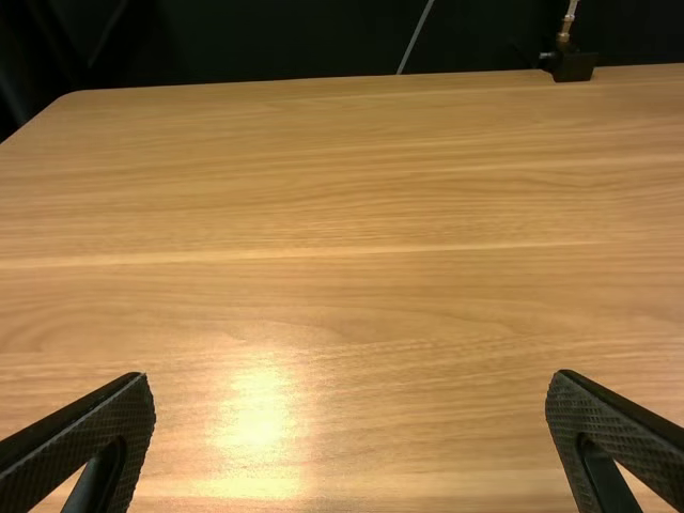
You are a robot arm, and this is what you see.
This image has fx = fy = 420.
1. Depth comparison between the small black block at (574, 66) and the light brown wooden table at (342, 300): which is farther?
The small black block.
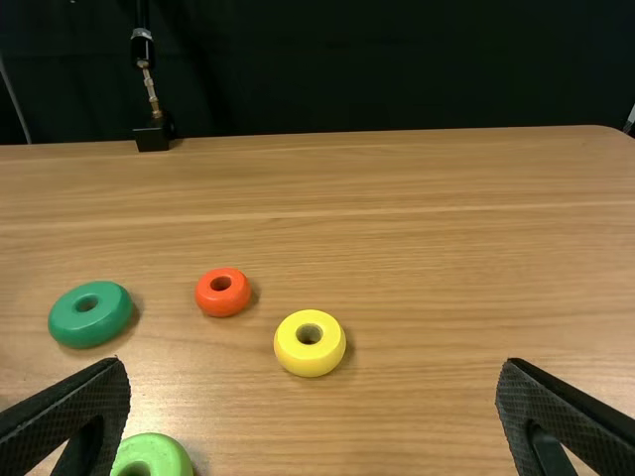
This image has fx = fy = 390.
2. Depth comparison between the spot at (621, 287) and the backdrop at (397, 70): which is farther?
The backdrop at (397, 70).
